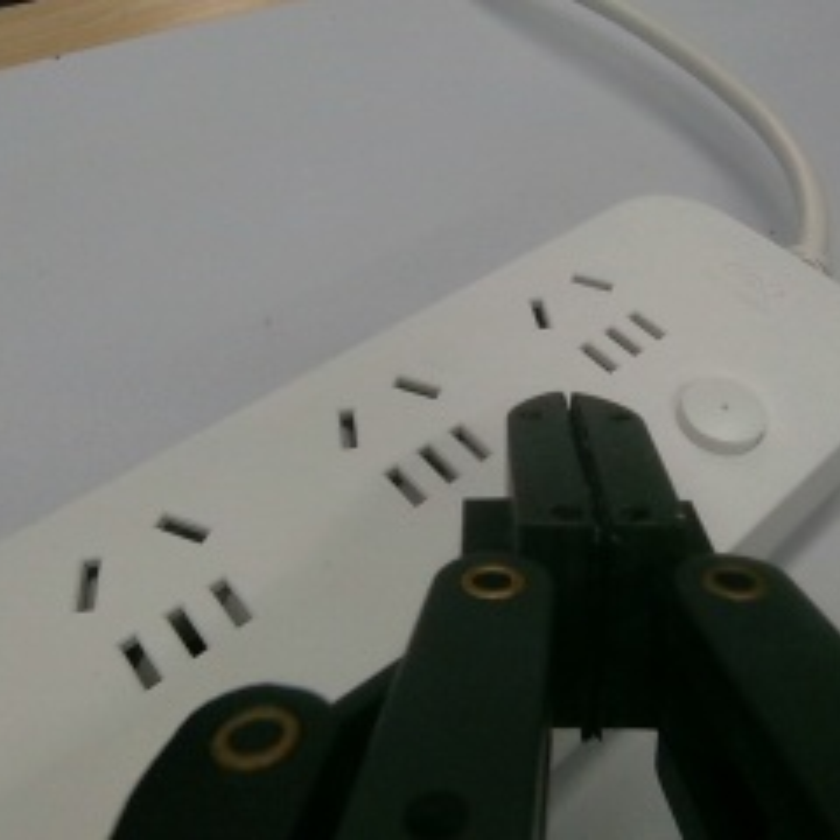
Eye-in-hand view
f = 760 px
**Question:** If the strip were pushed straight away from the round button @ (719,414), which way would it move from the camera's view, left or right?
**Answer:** Left

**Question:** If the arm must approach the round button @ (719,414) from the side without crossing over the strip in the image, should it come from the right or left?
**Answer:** Right

